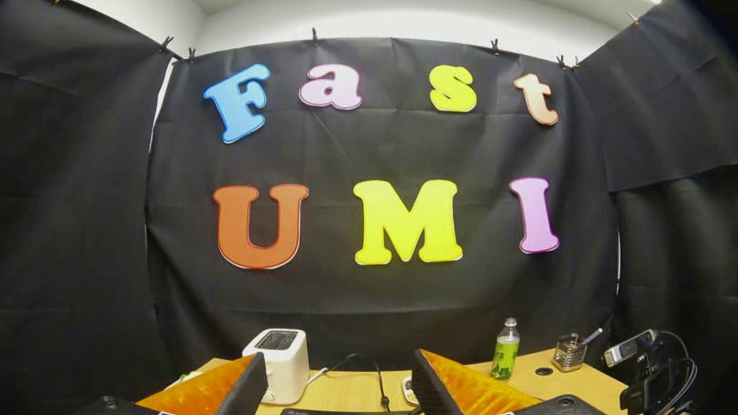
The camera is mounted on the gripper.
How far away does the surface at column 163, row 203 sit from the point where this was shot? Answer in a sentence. The camera sees the surface at column 163, row 203 at a depth of 81.1 cm.
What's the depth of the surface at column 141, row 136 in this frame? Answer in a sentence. The surface at column 141, row 136 is at a depth of 76.1 cm.
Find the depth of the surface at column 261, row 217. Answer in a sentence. In this image, the depth of the surface at column 261, row 217 is roughly 85.2 cm.
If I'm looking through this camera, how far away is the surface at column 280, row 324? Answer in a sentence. The range from the camera to the surface at column 280, row 324 is 76.9 cm.
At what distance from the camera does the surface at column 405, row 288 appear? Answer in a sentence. The estimated depth of the surface at column 405, row 288 from the camera is 83.1 cm.
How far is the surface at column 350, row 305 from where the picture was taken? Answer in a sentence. Measured from the camera, the surface at column 350, row 305 is 80.7 cm away.
